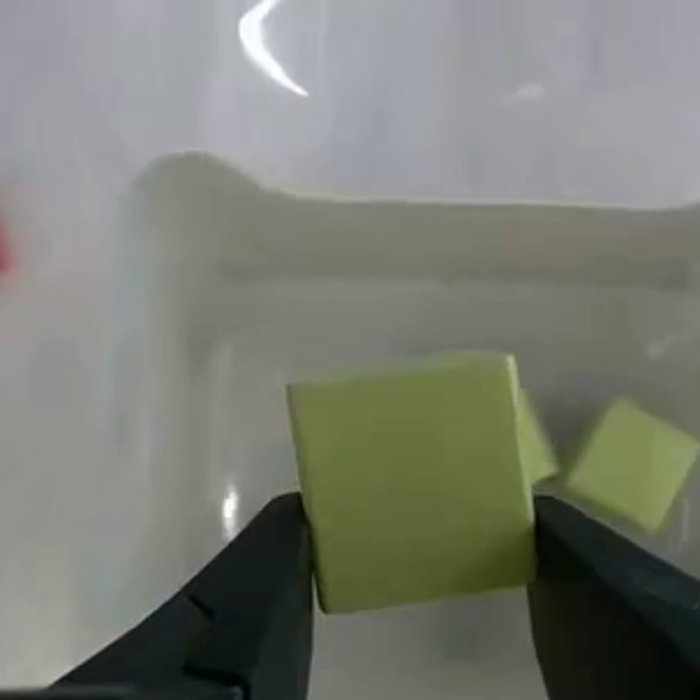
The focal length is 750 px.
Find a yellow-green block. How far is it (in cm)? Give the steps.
Location: (412, 481)
Edge pixels: (409, 363), (444, 596)
Apparent span = √((444 − 409)² + (596 − 363)²) = 236 px
Physical span ≈ 3.0 cm
Distance from the camera = focal length × physical span ÷ apparent span = 750 × 3.0 ÷ 236 = 9.5 cm
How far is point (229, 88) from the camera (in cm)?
26.4
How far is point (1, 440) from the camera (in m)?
0.242
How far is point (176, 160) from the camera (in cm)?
17.4
